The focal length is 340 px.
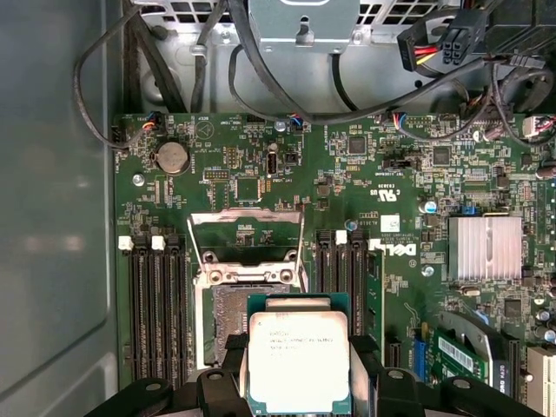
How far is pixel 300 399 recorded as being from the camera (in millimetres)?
128

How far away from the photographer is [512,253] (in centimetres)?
22.6

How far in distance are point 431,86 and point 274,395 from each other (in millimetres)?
198

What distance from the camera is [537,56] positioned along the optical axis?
0.189 m

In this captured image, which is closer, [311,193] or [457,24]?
[457,24]

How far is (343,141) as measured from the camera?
231mm

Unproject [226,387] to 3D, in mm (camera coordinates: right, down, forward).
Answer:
(-14, 47, 93)

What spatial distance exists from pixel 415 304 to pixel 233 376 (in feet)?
0.569

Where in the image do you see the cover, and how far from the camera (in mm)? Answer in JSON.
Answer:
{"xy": [245, 215], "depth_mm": 223}

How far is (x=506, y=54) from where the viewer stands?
0.189m

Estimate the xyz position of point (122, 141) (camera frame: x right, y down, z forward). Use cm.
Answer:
(-10.2, -4.7, 22.5)

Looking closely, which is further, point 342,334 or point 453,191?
point 453,191

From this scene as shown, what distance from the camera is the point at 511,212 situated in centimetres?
23.6

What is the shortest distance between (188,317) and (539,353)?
0.780ft

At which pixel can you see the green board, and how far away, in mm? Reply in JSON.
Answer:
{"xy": [261, 166], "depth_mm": 231}

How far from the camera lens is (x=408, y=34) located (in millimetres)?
189

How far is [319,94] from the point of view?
242 mm

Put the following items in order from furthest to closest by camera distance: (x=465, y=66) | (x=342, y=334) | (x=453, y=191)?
(x=453, y=191) > (x=465, y=66) > (x=342, y=334)

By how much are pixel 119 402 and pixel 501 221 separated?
23.9 centimetres

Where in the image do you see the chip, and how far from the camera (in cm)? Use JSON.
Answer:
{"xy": [297, 360], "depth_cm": 12.7}
